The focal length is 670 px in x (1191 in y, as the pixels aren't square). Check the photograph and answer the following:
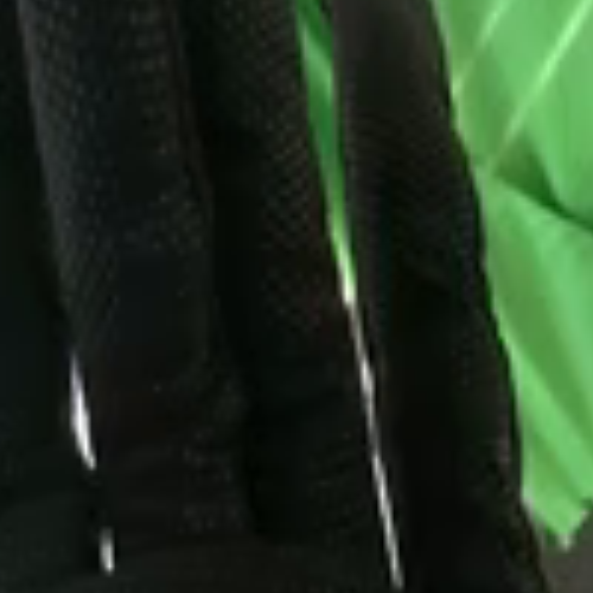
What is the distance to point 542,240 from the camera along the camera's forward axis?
1516 mm

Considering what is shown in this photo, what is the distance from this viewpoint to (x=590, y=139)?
55.72 inches

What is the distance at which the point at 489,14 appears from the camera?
1.339m

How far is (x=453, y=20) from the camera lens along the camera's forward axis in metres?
1.352

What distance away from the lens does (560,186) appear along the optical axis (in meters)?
1.466

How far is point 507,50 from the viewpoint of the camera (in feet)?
4.474
